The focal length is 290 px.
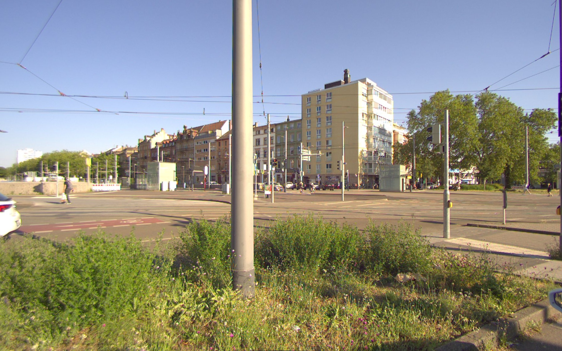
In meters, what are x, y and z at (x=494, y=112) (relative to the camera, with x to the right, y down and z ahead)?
(40.75, -12.10, 55.53)

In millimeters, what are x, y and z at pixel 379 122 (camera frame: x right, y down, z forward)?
(22952, -12643, 68931)

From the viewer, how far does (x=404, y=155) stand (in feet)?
196

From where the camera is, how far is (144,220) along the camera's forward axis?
34.5ft

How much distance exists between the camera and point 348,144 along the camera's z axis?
64.3 metres

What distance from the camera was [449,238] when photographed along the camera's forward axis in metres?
7.68

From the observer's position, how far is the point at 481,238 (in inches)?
307

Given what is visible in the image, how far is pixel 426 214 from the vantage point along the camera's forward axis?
1286 centimetres

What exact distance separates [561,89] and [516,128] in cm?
6406

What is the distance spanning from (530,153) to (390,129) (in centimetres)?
2992

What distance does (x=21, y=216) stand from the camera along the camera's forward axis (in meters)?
6.51

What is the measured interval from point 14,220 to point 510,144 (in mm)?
69929

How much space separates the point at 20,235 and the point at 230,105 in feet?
21.3

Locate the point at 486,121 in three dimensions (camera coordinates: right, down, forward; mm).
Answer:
(39184, -10363, 55551)

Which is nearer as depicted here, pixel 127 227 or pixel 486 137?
pixel 127 227

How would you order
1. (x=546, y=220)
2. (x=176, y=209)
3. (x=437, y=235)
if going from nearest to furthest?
(x=437, y=235), (x=546, y=220), (x=176, y=209)

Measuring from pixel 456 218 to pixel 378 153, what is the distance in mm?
59634

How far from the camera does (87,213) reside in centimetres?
1297

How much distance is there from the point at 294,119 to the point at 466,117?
37873 mm

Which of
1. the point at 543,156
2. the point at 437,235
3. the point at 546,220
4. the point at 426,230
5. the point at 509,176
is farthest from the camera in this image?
the point at 509,176

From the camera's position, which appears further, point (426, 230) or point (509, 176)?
point (509, 176)

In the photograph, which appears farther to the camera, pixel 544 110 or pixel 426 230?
pixel 544 110

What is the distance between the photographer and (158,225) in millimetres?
9526
